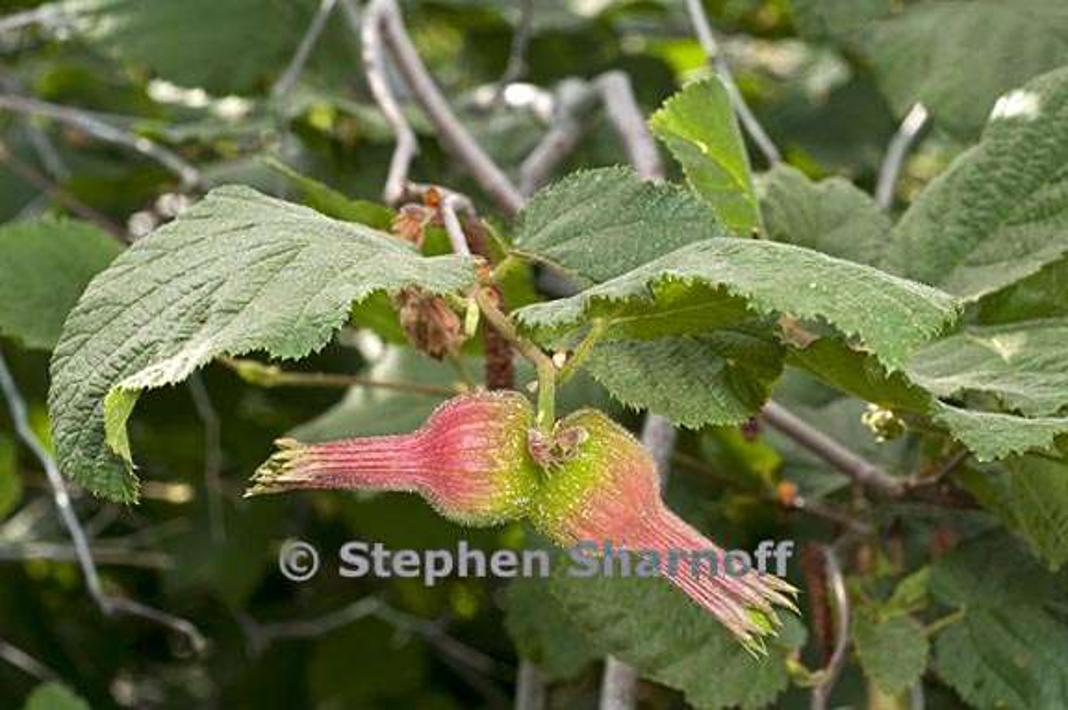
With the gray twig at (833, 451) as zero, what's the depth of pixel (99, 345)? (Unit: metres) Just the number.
-0.109
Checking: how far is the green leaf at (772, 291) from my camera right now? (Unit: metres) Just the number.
0.355
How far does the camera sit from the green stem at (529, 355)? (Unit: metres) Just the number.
0.387
